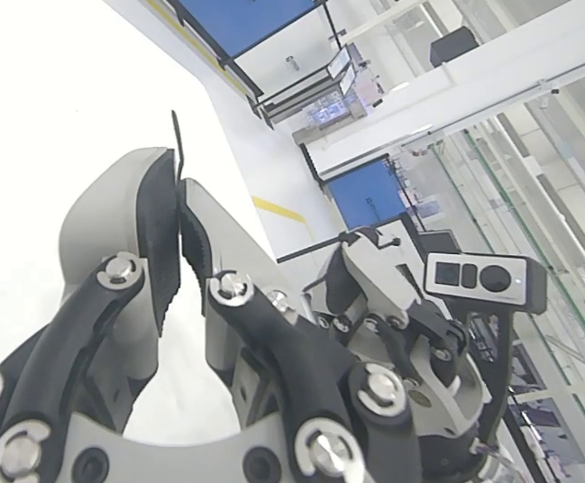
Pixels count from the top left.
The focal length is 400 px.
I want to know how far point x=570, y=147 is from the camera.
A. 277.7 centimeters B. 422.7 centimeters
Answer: B. 422.7 centimeters
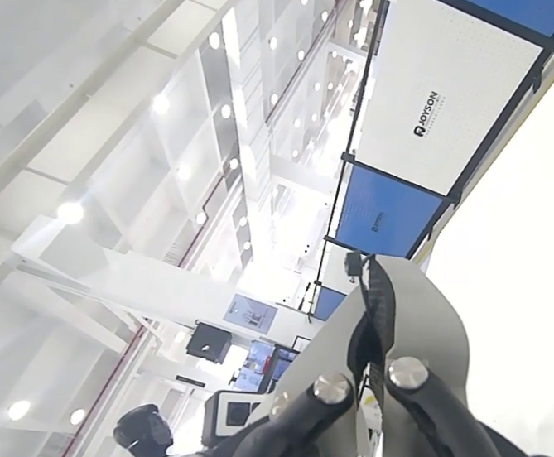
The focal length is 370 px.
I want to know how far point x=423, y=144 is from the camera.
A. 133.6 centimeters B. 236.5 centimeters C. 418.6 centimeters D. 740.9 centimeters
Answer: B. 236.5 centimeters
